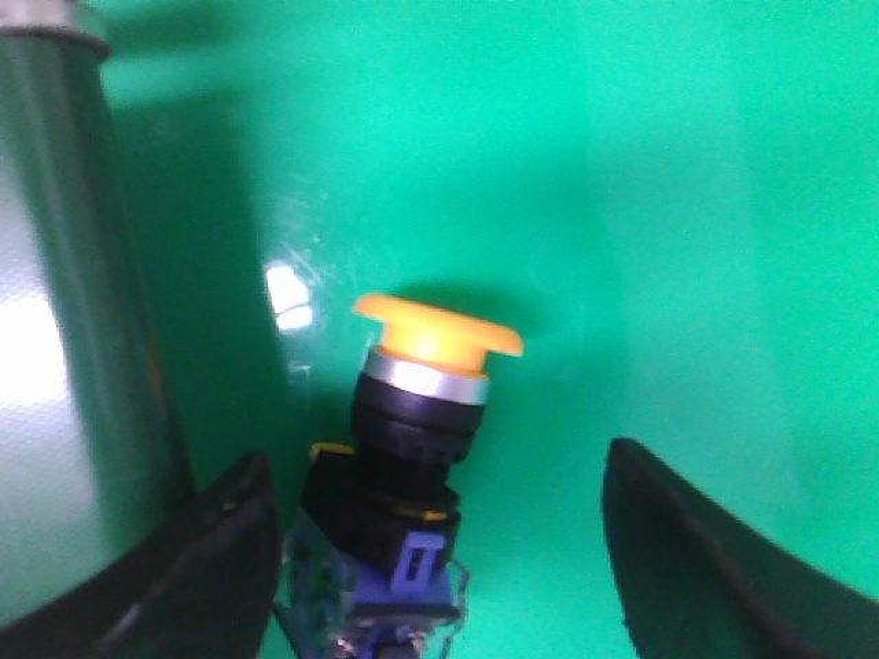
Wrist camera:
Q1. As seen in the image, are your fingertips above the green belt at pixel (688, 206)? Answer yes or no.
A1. No.

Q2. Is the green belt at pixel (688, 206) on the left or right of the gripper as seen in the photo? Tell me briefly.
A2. I'd say right.

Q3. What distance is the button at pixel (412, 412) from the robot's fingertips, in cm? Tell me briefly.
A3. Estimated at 2.5 cm.

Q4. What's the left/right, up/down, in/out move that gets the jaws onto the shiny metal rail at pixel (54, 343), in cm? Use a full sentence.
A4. The move is 5.9 cm to the left, 3.2 cm up and 0.7 cm back.

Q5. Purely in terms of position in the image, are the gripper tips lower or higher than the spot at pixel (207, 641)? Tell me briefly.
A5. In the image, the gripper tips appear higher than the spot at pixel (207, 641).

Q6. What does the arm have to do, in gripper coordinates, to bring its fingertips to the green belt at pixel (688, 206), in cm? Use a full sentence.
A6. Move 6.3 cm to the right, 3.5 cm up and 7.8 cm forward.

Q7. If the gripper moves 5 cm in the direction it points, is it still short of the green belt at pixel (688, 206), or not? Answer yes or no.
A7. yes

